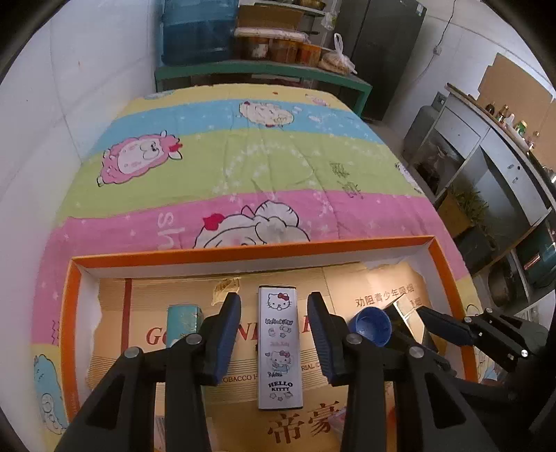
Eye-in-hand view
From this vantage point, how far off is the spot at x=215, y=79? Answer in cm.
Maybe 75.5 centimeters.
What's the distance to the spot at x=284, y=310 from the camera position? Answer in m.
I'd say 0.126 meters.
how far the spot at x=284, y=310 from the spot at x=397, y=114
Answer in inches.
That's roughly 89.9 inches.
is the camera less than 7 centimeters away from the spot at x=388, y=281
No.
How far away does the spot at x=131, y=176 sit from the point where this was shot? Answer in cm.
About 18.9 centimeters from the camera.
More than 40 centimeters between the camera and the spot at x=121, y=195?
No.
